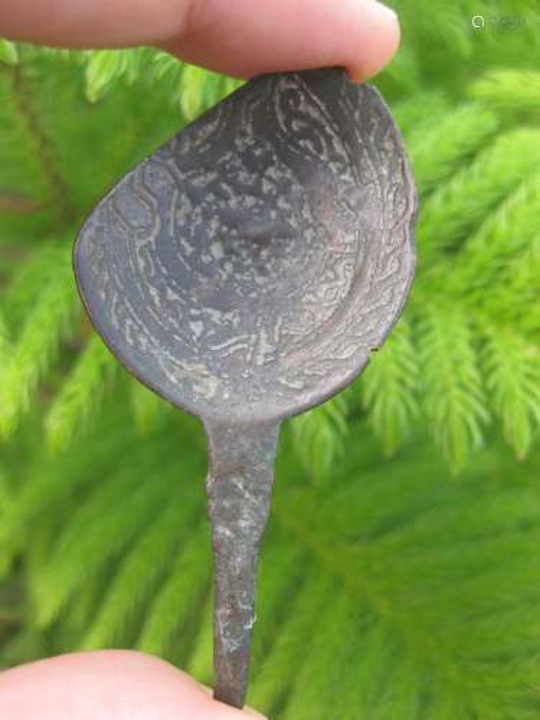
What's the actual width across the bronze spoon at column 252, row 288?
1.8 inches
How far off is the narrow metal shaft at column 236, row 543 from whoever took this picture?
It's roughly 7.0 inches from the lens.
Longest side of the bronze spoon at column 252, row 288 — how long?
Somewhere around 3.4 inches.
What is the Euclidean distance between the bronze spoon at column 252, row 288 and the narrow metal shaft at column 236, row 543?
It comes to 1.5 inches.
Measure the narrow metal shaft at column 236, row 543 for me, longest side.
1.4 inches, roughly.
